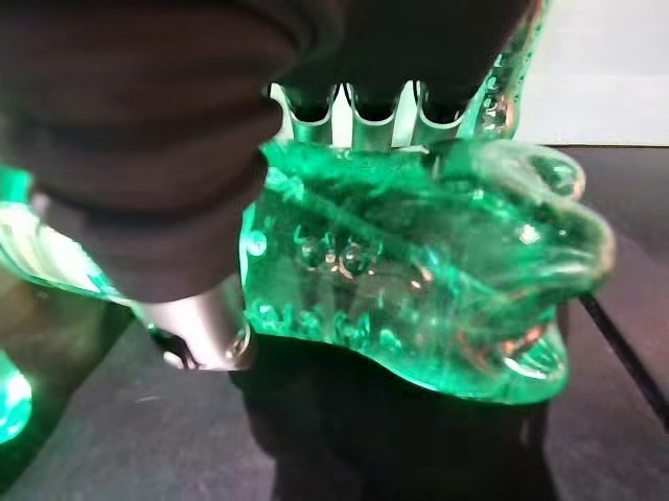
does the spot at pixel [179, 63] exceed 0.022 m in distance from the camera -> yes
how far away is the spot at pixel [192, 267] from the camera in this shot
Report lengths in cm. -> 6.9 cm, roughly.
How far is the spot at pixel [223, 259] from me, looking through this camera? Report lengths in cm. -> It's 7.3 cm away.
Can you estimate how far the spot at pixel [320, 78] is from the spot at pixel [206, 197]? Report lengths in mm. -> approx 42 mm
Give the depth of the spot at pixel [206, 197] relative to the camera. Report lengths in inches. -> 2.4 in or so.
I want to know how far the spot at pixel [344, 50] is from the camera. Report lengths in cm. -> The spot at pixel [344, 50] sits about 6.6 cm away.
